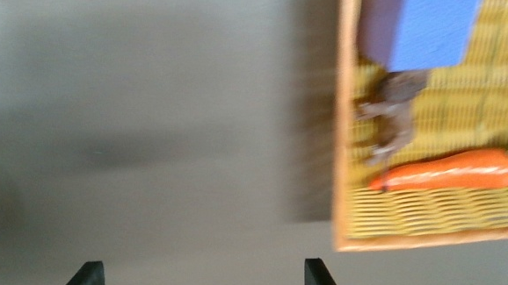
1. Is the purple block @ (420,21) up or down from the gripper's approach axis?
To aim directly at the purple block @ (420,21), the end effector must shift, in its own frame, up.
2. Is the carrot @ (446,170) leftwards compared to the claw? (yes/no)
no
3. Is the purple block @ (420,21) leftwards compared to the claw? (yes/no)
no
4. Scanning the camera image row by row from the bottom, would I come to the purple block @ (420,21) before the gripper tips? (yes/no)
No.
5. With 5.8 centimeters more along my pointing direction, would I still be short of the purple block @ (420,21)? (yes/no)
yes
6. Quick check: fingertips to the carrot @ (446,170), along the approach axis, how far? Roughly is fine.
The carrot @ (446,170) lies ahead of the gripper tips, along the gripper axis, by 18 centimeters.
